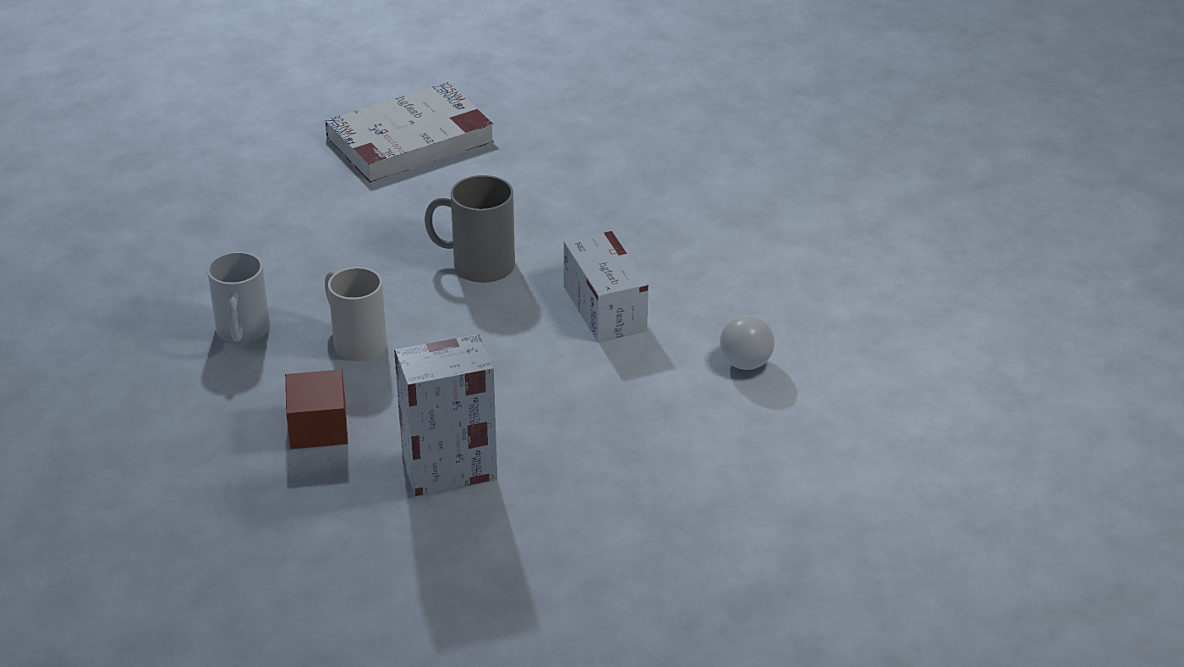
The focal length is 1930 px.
Q: What's the distance from my viewpoint to the box at pixel (605, 286)? Measure in m.
A: 2.37 m
Q: How far is the ball at pixel (747, 342) from where the picture was taken? Measure in m.
A: 2.31 m
Q: How far away does point (1080, 130) sit from the point where this was shot? Measure in m.
A: 2.79 m
Q: Kindly provide the distance between point (1013, 381) and the ball at pixel (747, 342). Measure in m.
A: 0.33 m
Q: Point (468, 130) vs point (420, 468), which is nearer the lens?
A: Point (420, 468)
Q: Would you say the book at pixel (408, 131) lies more than 4 m from where the camera is? Yes or no?
A: No
